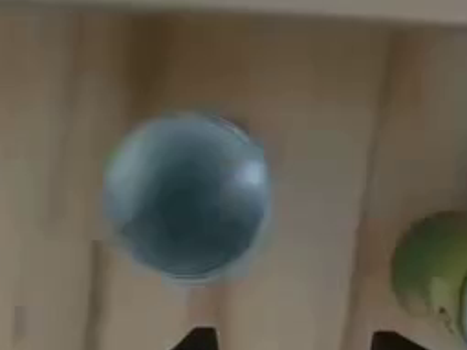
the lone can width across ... 6.6 centimeters
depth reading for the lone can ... 23.6 centimeters
